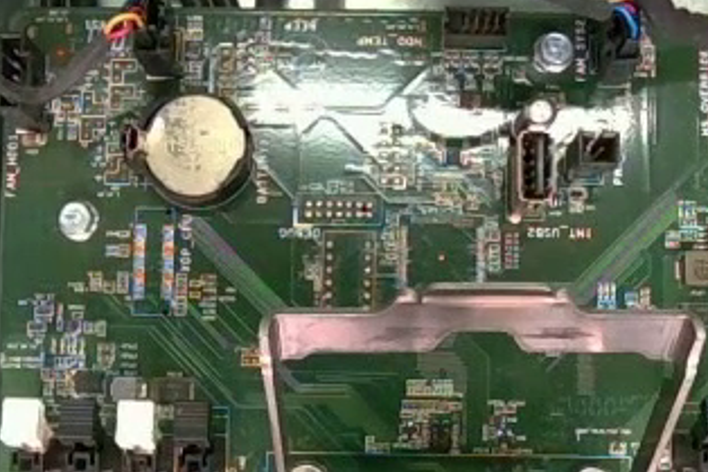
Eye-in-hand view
Q1. Any idea how wide the coin battery is? In centimetres, please.
A1. The width of the coin battery is 2.2 cm.

Q2. What distance separates the small upright port at (533,168) from the coin battery at (197,147)? In centimetres, please.
A2. In the real scene, the small upright port and the coin battery are separated by 6.4 cm, point to point.

